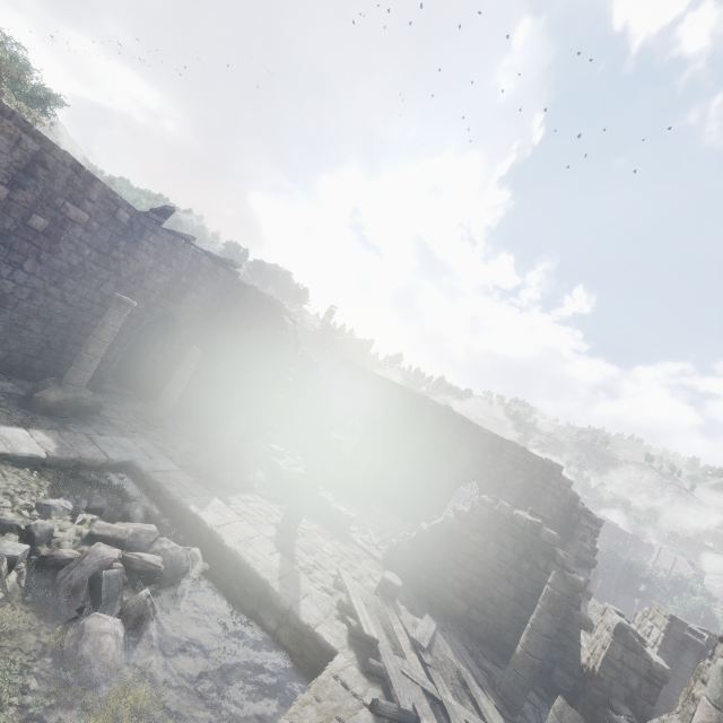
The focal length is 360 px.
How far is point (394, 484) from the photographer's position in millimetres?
21797

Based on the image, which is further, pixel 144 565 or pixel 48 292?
pixel 48 292

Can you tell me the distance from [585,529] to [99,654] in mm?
20088

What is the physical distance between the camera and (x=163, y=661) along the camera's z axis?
5453 mm

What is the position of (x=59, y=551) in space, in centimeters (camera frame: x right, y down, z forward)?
(-486, 306, 582)

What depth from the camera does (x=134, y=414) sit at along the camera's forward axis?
1395 centimetres

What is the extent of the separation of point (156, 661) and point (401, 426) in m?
18.8

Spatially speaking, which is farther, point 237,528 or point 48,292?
point 48,292

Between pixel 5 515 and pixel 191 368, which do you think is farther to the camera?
pixel 191 368

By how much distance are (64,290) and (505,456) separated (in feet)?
71.6

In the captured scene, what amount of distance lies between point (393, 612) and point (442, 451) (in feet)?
45.6

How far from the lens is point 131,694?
461 centimetres

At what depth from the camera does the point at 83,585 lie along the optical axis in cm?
566

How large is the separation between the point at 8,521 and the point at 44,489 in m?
1.62

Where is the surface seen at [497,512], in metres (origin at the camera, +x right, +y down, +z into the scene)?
(4.45, 4.93, 11.82)

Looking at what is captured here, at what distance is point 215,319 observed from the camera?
695 inches

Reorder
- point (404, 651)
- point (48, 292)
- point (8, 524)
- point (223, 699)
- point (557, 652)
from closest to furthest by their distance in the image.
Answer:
point (223, 699) < point (8, 524) < point (404, 651) < point (557, 652) < point (48, 292)

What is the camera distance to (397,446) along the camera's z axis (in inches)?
910

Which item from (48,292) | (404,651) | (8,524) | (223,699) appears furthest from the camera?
(48,292)

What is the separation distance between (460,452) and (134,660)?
62.5ft

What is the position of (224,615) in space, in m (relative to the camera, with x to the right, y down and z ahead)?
(-2.67, 4.94, 7.04)

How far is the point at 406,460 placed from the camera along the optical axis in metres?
22.2

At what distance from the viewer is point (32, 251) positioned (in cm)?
1097
